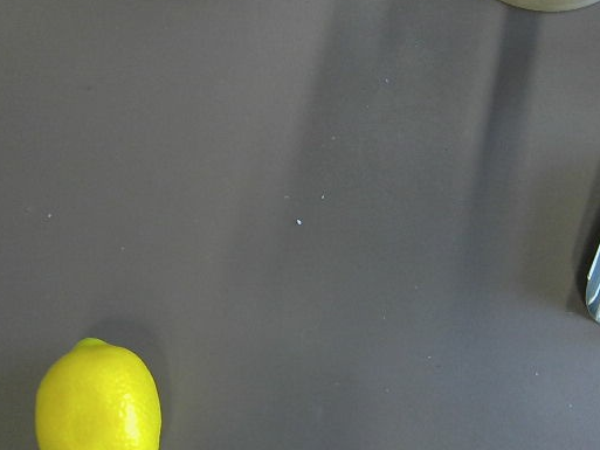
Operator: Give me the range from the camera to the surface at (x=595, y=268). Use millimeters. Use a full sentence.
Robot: The surface at (x=595, y=268) has a depth from the camera of 329 millimeters.
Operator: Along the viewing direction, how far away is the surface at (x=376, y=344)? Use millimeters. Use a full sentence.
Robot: The surface at (x=376, y=344) is at a depth of 341 millimeters.
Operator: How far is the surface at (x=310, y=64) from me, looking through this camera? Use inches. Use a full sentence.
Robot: The surface at (x=310, y=64) is at a depth of 15.1 inches.
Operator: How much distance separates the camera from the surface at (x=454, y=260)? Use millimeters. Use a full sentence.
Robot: In camera coordinates, the surface at (x=454, y=260) has a depth of 350 millimeters.
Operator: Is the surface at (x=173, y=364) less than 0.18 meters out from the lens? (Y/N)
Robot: N.
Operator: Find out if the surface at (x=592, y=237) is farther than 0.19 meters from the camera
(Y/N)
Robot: Y.
